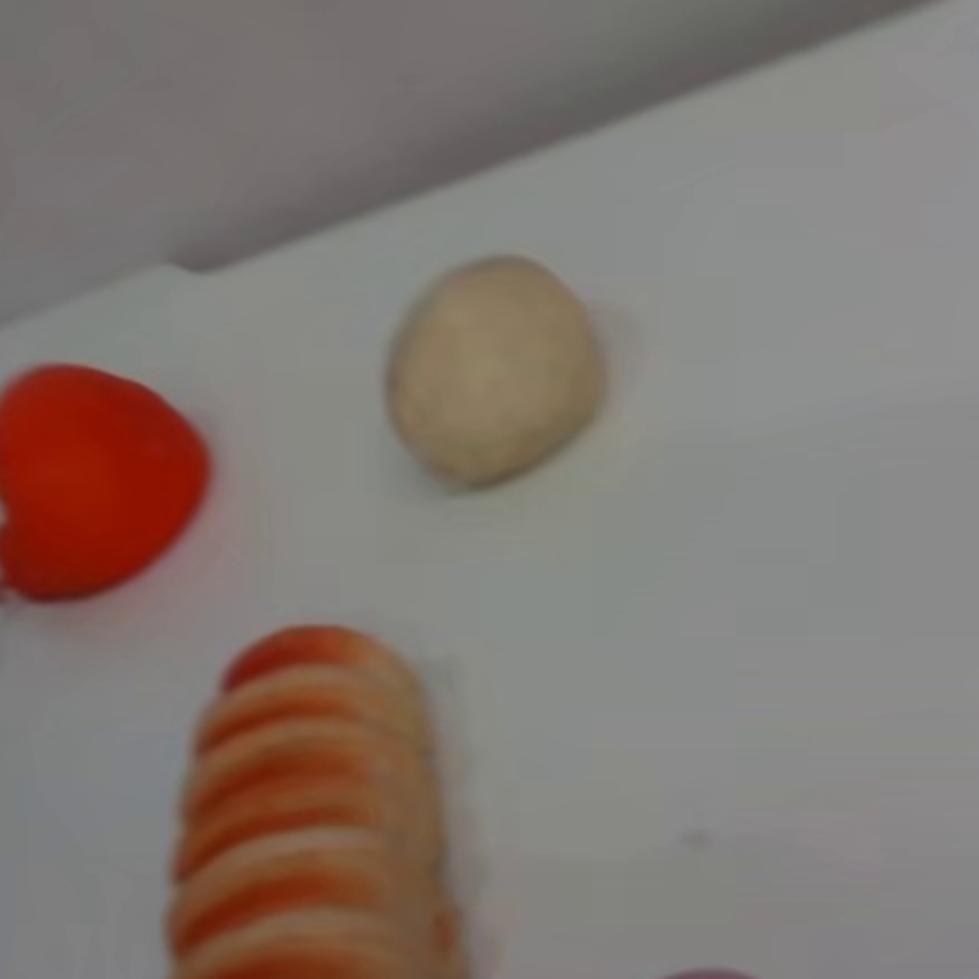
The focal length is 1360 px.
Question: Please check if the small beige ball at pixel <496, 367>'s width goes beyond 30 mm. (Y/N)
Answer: Y

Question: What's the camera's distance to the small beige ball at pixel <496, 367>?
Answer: 346 mm

